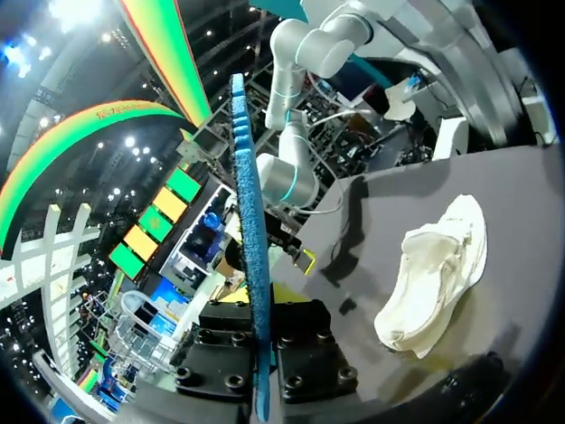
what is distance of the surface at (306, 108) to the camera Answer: 2567 mm
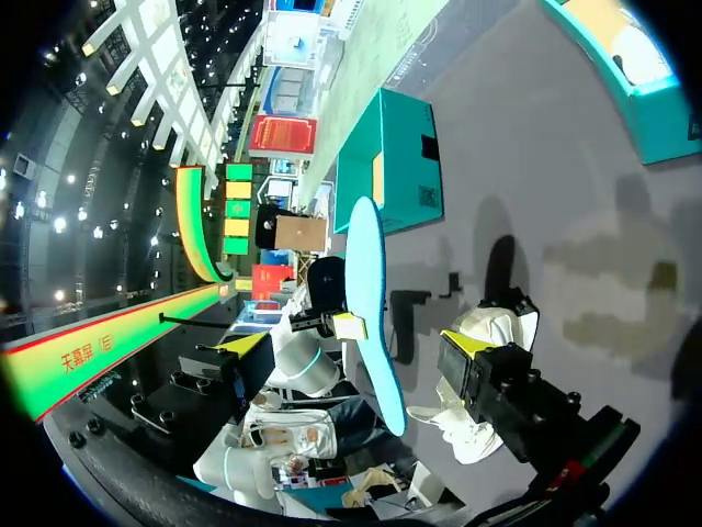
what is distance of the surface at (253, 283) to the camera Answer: 7002 mm
